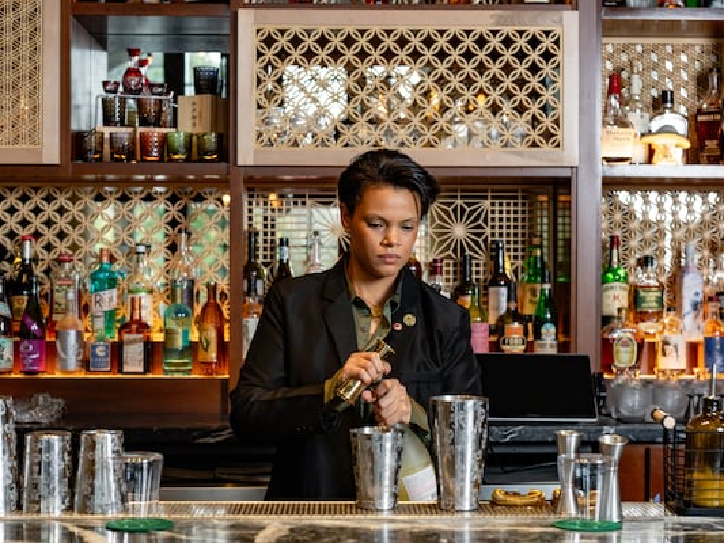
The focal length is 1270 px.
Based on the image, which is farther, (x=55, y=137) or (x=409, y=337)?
(x=55, y=137)

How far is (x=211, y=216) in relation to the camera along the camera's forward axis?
4.00m

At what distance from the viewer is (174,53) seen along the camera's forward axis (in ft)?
13.2

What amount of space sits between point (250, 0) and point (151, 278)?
0.93 meters

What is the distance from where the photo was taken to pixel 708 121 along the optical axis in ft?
12.6

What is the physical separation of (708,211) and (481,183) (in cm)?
74

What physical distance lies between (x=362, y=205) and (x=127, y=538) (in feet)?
3.00

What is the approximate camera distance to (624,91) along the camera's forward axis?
3.97 meters

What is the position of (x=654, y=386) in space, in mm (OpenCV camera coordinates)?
(826, 325, 3594)

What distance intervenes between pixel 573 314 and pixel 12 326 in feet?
5.54

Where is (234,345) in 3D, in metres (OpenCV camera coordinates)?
(-0.37, 0.21, 3.66)

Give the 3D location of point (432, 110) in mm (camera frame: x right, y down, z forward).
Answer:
(204, -464, 3664)

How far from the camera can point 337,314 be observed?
100 inches

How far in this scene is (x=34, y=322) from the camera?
3.86 m

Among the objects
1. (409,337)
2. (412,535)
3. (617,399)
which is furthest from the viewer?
(617,399)

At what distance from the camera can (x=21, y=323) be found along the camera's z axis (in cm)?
386

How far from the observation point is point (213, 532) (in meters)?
1.85

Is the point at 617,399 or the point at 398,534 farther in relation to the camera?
the point at 617,399

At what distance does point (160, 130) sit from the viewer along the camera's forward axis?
12.3 ft

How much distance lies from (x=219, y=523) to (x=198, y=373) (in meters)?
1.94

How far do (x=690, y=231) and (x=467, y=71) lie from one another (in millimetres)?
953

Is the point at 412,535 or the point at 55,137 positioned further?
the point at 55,137

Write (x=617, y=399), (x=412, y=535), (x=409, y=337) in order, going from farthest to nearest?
(x=617, y=399) > (x=409, y=337) > (x=412, y=535)
